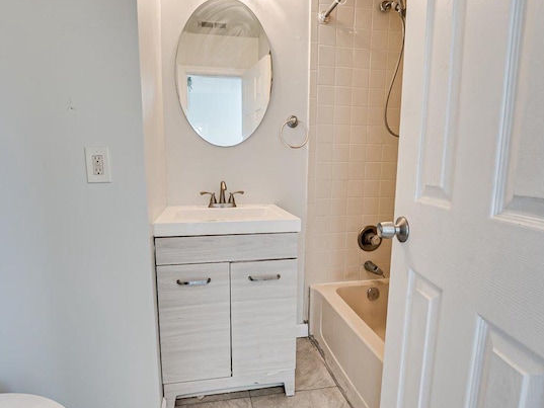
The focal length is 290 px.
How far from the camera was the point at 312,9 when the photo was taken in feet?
5.44

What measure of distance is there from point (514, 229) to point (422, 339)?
380 millimetres

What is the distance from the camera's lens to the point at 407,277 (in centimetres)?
81

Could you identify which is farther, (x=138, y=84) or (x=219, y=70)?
(x=219, y=70)

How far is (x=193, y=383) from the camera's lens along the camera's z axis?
1.29 meters

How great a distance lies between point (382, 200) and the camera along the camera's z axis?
1.93 m

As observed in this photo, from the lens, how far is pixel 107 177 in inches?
39.6

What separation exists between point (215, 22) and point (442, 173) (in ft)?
4.85

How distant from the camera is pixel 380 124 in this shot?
1850mm

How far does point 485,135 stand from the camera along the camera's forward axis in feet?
1.82

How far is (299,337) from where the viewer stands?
1.91 metres

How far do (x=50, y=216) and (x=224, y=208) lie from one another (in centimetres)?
82

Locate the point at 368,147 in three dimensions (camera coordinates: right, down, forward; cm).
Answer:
(59, -35, 186)

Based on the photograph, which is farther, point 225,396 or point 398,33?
point 398,33

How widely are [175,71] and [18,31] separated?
2.47 feet

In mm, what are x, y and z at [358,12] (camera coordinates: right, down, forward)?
(491, -1108, 1722)

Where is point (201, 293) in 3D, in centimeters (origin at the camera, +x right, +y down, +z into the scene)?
(-31, 39, 124)

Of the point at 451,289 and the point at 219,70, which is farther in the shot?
the point at 219,70

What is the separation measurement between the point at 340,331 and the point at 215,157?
3.84 ft

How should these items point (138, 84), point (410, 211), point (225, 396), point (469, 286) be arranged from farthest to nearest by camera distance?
1. point (225, 396)
2. point (138, 84)
3. point (410, 211)
4. point (469, 286)

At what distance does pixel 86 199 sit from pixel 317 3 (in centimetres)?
159

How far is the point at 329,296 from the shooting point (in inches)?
69.9

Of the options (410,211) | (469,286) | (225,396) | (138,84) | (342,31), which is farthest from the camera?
(342,31)
